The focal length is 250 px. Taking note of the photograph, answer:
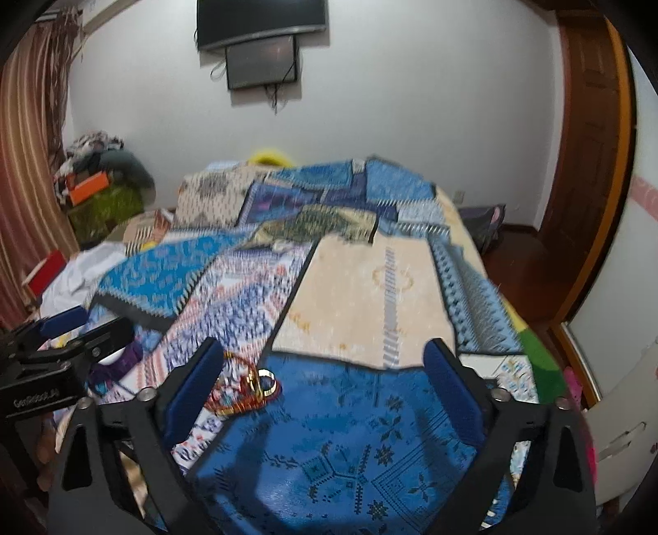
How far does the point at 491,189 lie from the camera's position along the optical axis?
4.699 ft

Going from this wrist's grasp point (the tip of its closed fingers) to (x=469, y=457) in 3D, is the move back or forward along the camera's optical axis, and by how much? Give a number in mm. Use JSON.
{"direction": "back", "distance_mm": 21}

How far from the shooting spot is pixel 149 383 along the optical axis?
17.2 centimetres

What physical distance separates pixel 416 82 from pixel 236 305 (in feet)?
4.982

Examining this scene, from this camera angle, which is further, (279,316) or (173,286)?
(173,286)

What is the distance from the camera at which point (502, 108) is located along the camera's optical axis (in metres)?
1.058

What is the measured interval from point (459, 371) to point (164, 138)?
1.843 meters

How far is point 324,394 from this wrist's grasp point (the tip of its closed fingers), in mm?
65

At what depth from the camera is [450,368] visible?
0.268 feet

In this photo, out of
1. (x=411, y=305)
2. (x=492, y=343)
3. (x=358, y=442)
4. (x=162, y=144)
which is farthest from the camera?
(x=162, y=144)

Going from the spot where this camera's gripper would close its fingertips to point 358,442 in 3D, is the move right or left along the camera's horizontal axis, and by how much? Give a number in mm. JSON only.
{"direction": "right", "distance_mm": 21}

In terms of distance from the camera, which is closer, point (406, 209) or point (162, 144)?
point (406, 209)

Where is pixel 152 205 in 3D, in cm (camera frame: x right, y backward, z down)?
(-125.0, -154.9, -49.5)

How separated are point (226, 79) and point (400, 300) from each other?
4.792 ft

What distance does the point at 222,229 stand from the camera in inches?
23.33

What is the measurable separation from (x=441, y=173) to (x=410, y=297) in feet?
4.838

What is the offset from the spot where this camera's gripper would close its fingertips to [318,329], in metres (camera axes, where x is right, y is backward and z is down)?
(-0.003, -0.096, 0.014)

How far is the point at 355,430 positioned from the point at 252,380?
0.090 metres

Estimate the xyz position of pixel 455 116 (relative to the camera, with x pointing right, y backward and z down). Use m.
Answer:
(0.812, -1.165, -0.940)

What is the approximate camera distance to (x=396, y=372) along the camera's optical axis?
183 millimetres

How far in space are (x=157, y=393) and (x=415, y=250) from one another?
37.0 cm

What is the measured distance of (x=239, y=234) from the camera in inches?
19.94

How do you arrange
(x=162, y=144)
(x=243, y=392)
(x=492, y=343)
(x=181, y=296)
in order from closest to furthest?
1. (x=243, y=392)
2. (x=492, y=343)
3. (x=181, y=296)
4. (x=162, y=144)

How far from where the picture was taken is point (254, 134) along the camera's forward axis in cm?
130.7

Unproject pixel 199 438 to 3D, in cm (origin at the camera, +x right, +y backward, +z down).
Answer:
(-8.0, -12.7, 11.0)

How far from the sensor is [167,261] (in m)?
0.384
